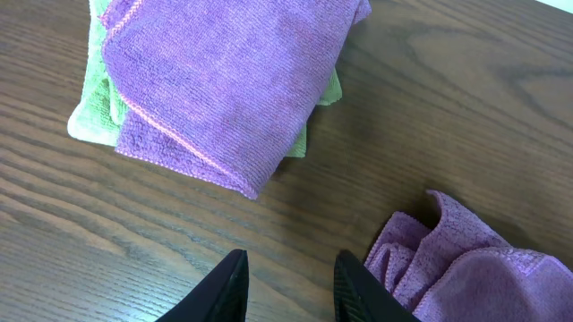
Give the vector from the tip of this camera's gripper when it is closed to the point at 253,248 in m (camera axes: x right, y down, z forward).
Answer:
(-0.025, 0.029, 0.115)

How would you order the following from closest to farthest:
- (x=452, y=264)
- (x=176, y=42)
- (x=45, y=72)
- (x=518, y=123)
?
(x=176, y=42), (x=452, y=264), (x=45, y=72), (x=518, y=123)

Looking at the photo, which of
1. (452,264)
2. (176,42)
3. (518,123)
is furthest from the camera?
(518,123)

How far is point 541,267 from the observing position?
18.4 cm

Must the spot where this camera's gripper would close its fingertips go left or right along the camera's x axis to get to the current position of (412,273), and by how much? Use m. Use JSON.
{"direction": "right", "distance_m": 0.083}

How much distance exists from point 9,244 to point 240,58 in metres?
0.20

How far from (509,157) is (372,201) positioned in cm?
13.4

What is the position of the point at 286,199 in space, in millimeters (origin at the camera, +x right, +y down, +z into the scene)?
(-2, 28, 222)

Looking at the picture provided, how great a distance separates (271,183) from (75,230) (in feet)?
0.46

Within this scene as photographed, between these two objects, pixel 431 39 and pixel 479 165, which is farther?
pixel 431 39

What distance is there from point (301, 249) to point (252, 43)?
14.4 centimetres

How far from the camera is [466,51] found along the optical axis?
27.2 centimetres

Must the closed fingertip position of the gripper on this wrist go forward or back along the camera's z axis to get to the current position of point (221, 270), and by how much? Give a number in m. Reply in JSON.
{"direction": "back", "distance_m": 0.019}

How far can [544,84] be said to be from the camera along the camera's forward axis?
27.4 cm

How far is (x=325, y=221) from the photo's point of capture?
0.22 metres

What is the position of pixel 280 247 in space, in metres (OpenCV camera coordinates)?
(-0.006, 0.063, 0.213)

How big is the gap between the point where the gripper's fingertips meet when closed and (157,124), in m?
0.11

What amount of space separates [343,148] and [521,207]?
16.0 centimetres

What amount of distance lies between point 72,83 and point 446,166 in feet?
1.01

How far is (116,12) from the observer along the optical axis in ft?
0.57

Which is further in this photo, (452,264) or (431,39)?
(431,39)

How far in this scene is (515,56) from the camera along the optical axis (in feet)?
0.91

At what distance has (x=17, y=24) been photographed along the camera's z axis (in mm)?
229

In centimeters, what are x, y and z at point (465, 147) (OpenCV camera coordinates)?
(15.2, -1.2, 24.9)

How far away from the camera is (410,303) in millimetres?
189

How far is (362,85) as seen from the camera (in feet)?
0.82
